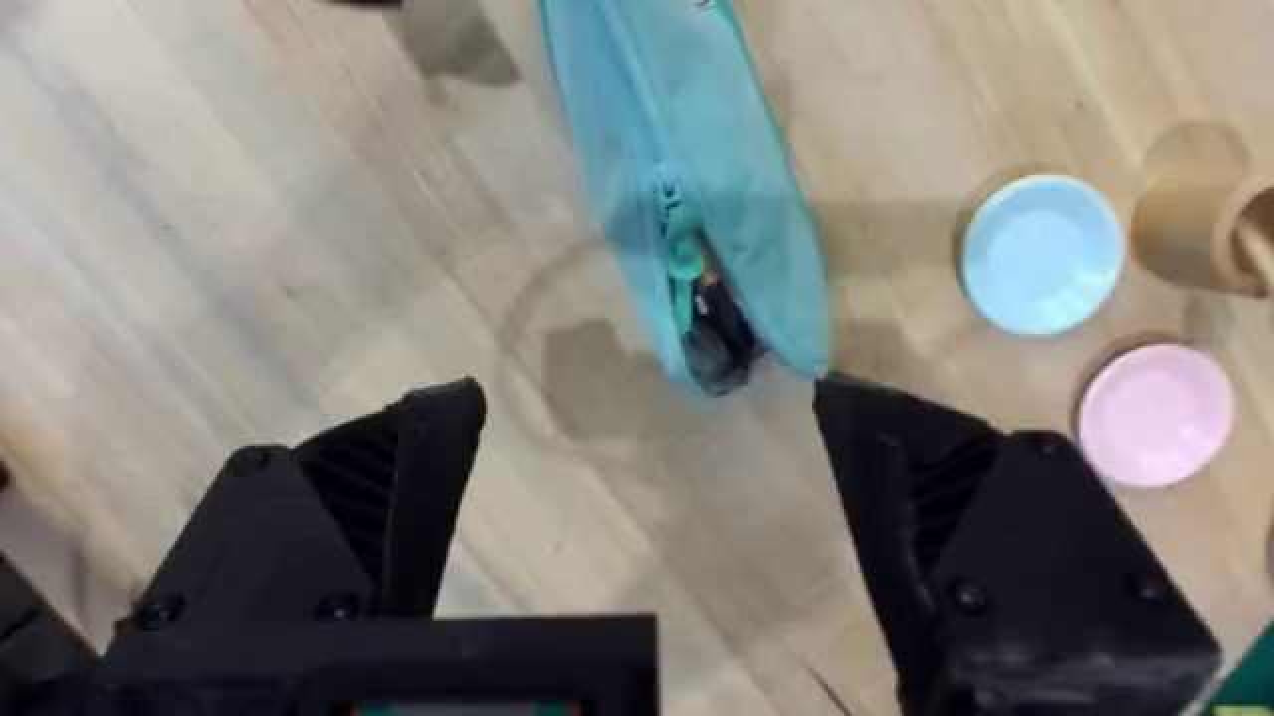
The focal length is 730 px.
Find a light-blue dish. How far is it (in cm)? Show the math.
Pixel: (1042, 253)
Opposite edges: (958, 254), (1123, 254)
Apparent size = 1123 - 958 = 165 px
True size ~ 8.2 cm
Depth = focal length * true size / apparent size = 730 * 8.2 / 165 = 36.3 cm
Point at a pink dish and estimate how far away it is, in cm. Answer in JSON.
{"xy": [1153, 414], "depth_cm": 38.7}
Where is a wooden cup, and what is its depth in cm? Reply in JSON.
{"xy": [1195, 227], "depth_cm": 33.2}
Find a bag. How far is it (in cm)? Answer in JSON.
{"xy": [685, 189], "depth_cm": 28.4}
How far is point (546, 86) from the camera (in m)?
0.36
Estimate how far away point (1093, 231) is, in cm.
36.3
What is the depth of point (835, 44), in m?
0.36
